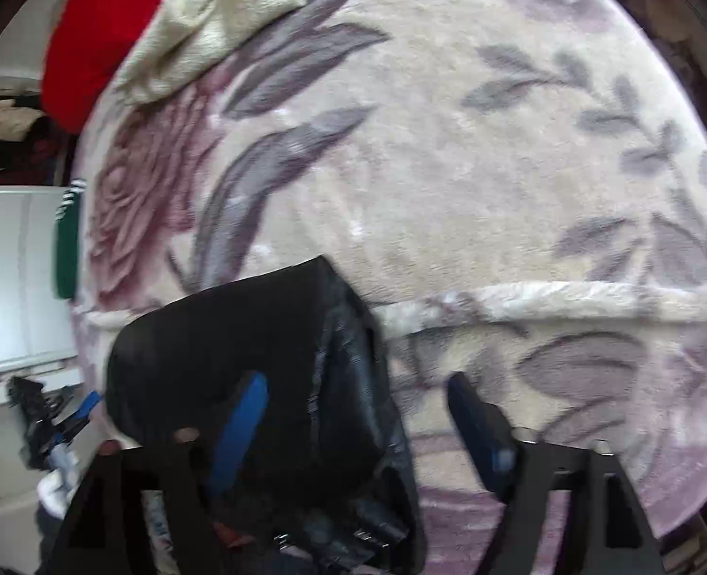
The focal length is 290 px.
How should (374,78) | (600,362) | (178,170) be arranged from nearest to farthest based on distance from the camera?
(600,362) → (374,78) → (178,170)

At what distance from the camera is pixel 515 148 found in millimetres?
198

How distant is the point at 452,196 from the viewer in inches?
8.63

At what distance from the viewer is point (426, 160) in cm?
22.6

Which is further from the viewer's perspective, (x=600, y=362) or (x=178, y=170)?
(x=178, y=170)

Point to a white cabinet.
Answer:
[17,278]

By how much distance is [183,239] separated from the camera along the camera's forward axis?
1.073ft

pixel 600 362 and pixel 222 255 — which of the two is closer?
pixel 600 362

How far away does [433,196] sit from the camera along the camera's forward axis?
22.5 cm

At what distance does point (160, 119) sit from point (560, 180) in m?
0.560

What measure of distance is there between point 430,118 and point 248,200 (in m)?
0.198

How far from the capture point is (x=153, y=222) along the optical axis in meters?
0.353

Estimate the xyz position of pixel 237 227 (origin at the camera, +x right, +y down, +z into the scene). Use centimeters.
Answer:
(-12.4, -6.5, 29.7)

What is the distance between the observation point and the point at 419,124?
8.95 inches

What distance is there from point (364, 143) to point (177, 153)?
0.285m

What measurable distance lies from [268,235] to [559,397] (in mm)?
300

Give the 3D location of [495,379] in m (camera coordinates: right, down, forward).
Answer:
(0.110, 0.071, 0.204)

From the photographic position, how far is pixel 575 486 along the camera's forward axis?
5.1 cm
